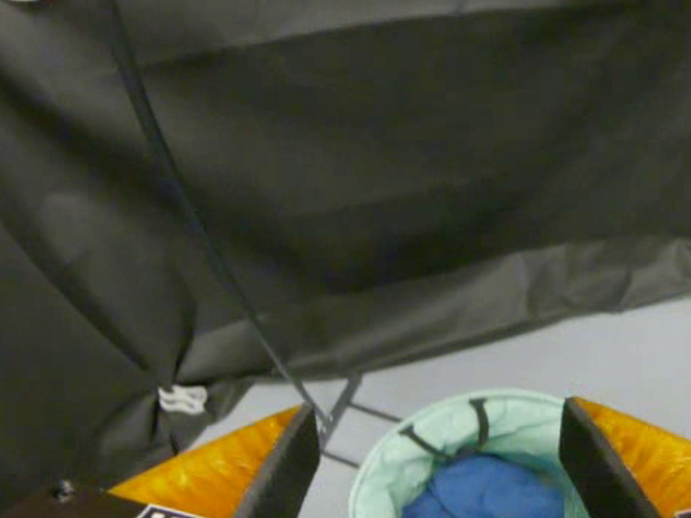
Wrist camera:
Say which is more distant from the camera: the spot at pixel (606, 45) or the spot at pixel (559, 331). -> the spot at pixel (559, 331)
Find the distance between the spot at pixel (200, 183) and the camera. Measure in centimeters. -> roughly 69.0cm
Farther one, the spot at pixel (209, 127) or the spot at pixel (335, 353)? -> the spot at pixel (335, 353)
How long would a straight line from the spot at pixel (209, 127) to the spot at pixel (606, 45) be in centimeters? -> roughly 58.6cm
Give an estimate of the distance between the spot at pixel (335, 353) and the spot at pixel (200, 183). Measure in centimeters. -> roughly 55.3cm
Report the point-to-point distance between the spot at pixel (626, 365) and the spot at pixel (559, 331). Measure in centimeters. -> roughly 20.4cm
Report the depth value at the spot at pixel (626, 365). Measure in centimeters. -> roughly 100.2cm
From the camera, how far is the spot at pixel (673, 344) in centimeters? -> roughly 97.8cm
